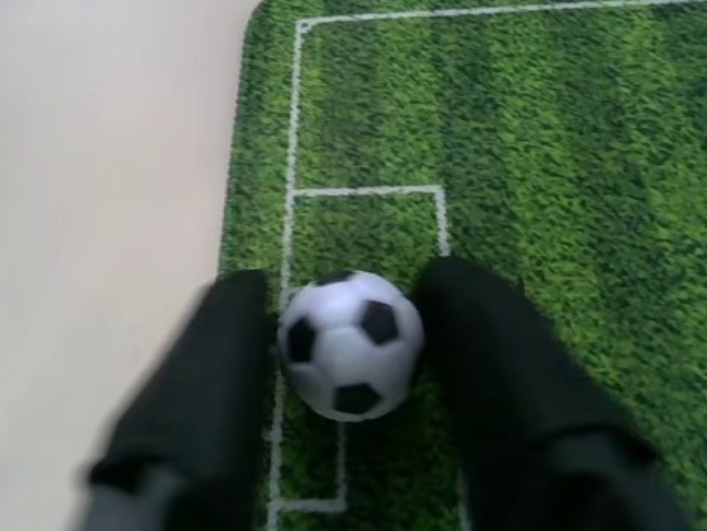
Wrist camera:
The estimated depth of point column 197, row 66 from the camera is 0.132 metres.
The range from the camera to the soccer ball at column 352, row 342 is 0.081 metres.
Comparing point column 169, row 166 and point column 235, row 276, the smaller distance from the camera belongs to point column 235, row 276.
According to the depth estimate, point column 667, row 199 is 0.110 metres from the camera.
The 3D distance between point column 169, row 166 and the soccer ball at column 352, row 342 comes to 0.065 metres.
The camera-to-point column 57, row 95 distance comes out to 0.133 metres.
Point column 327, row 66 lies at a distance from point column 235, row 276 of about 0.059 metres.
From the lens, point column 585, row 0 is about 0.130 metres away.
